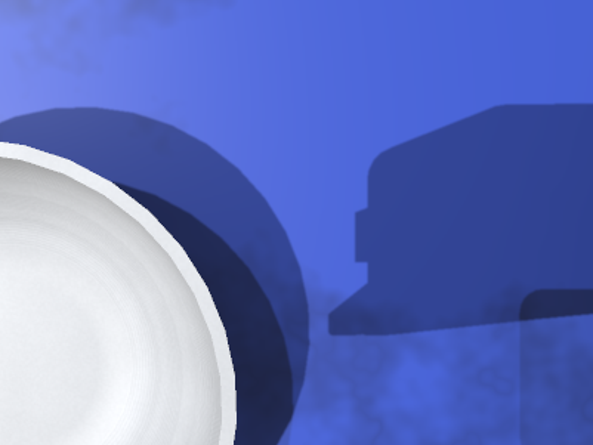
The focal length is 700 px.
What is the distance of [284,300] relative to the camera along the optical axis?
0.176 meters

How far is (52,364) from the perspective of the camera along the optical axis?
0.169 metres

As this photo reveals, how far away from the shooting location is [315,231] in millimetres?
174

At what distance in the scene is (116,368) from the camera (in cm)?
17.0

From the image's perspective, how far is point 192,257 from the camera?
6.79 inches

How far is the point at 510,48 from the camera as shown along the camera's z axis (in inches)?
6.78

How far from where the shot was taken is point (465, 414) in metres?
0.183

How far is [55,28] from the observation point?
16.3 cm
